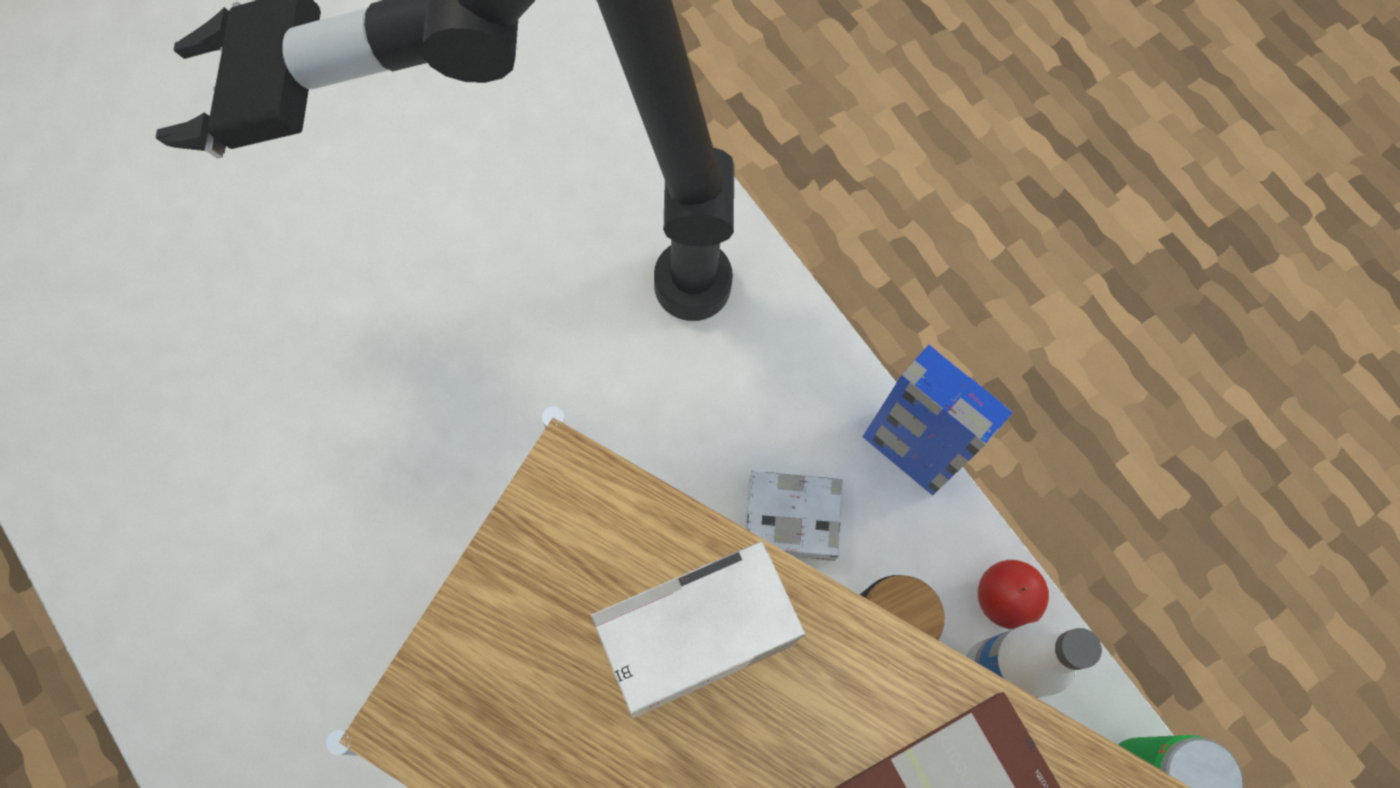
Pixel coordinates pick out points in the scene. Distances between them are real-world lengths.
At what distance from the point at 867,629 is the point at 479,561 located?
254 millimetres

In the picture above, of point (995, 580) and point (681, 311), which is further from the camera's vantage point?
point (681, 311)

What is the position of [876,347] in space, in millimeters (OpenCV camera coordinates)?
(290, -76, 1846)

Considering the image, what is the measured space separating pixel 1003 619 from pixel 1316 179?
1.368m

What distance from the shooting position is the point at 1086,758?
0.703m

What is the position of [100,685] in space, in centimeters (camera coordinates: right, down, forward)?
(-55.1, 26.8, 103.2)

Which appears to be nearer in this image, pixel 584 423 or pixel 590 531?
pixel 590 531

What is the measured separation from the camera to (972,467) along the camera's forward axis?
178.9 cm

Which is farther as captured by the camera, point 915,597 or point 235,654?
point 235,654

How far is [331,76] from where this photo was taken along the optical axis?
31.00 inches

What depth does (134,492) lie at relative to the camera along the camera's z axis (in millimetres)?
1088

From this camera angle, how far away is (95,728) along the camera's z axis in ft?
5.313

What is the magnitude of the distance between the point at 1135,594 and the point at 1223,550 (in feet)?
0.538

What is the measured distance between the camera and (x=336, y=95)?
4.042ft

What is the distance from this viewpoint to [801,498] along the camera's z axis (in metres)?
1.082

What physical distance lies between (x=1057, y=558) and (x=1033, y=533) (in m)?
0.052

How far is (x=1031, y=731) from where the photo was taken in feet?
2.319
